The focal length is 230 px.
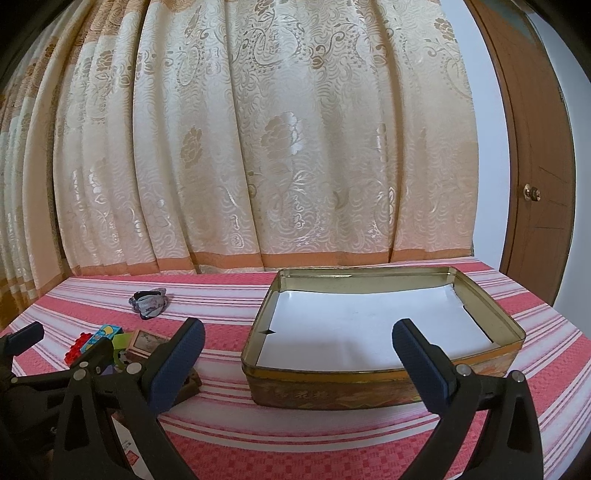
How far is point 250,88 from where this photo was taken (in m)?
0.352

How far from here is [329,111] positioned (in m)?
0.388

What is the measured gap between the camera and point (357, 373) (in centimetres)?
14.5

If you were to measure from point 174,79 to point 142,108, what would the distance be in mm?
117

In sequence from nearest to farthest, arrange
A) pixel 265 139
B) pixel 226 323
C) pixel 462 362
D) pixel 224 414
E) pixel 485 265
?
1. pixel 462 362
2. pixel 224 414
3. pixel 226 323
4. pixel 265 139
5. pixel 485 265

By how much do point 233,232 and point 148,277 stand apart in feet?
0.771

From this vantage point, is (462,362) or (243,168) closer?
(462,362)

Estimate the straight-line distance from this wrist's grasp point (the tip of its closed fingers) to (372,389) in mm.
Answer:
93

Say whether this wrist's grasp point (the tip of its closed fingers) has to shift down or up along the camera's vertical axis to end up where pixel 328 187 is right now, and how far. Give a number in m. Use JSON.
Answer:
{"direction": "up", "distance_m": 0.160}

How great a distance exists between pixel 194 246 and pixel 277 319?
0.292 metres

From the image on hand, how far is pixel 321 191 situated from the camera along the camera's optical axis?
0.408 metres

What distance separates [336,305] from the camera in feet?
1.032

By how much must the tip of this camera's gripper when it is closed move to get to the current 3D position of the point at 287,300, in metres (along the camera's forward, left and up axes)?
(0.196, 0.017, -0.030)

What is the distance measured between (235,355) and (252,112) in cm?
41.0

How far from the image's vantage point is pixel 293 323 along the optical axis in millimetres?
278

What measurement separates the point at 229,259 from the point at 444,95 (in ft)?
1.930

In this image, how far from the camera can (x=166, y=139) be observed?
0.378 metres

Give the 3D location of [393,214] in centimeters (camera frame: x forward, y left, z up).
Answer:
(43.5, -19.6, 8.1)

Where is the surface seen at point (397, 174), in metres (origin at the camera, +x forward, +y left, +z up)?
(0.399, -0.197, 0.159)

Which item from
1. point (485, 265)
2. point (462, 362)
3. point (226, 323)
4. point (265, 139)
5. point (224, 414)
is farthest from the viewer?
point (485, 265)

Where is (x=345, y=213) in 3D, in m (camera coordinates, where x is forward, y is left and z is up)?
(0.451, -0.096, 0.082)

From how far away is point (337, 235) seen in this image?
452 mm

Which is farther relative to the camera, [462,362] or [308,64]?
[308,64]

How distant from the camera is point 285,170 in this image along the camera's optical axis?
0.396 meters

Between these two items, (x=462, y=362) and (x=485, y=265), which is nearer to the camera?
(x=462, y=362)

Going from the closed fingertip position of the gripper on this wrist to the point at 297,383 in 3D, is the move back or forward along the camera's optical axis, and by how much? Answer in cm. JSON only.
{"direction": "forward", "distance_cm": 2.5}

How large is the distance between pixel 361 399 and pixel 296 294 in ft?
0.658
